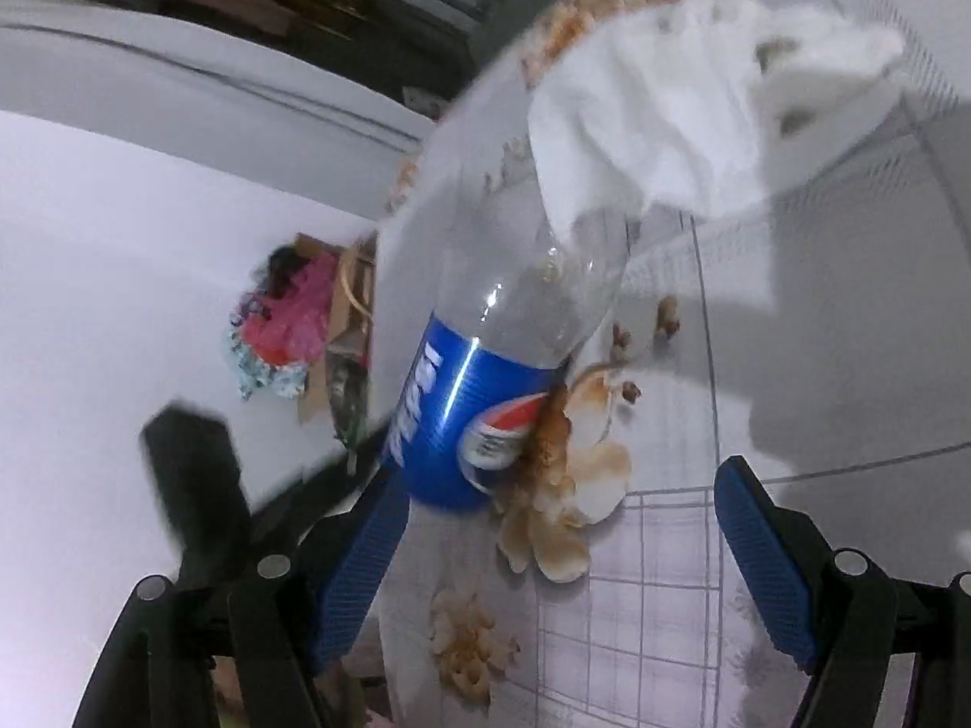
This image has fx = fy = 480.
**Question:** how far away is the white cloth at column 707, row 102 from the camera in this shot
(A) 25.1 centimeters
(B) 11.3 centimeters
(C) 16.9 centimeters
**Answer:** C

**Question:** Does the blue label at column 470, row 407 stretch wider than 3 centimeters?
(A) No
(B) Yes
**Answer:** B

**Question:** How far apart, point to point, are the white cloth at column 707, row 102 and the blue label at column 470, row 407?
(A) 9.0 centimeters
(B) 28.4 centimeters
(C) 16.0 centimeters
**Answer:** C

